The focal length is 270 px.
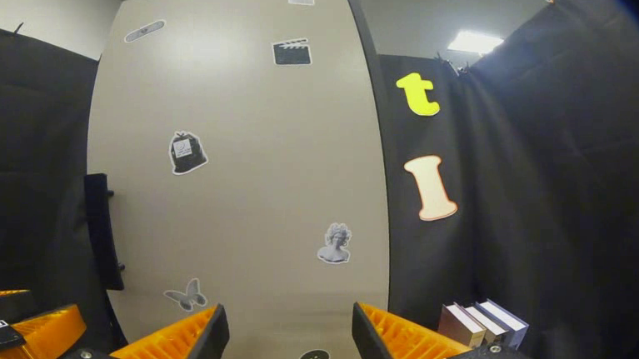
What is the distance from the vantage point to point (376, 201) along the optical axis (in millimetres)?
318

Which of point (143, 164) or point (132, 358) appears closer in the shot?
point (132, 358)

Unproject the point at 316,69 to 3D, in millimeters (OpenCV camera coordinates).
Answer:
(-1, -162, 321)

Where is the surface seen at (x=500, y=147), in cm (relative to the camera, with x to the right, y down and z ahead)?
(78.3, -15.9, 94.7)

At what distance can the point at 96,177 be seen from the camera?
222 mm

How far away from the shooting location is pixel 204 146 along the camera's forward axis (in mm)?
281

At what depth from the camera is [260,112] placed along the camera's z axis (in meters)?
0.299

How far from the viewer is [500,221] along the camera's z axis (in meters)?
0.874

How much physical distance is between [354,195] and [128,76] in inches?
13.66

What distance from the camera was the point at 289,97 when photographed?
1.014ft

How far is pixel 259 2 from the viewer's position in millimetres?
318

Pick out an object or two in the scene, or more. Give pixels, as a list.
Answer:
- books [491, 327]
- handle [103, 231]

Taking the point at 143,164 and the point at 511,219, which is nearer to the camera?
the point at 143,164

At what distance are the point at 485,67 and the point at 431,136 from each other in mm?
543

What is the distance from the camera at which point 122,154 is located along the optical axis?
25.6 cm

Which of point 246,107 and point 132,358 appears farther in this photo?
point 246,107

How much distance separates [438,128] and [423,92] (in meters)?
0.261

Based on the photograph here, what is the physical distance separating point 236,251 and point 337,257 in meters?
0.118
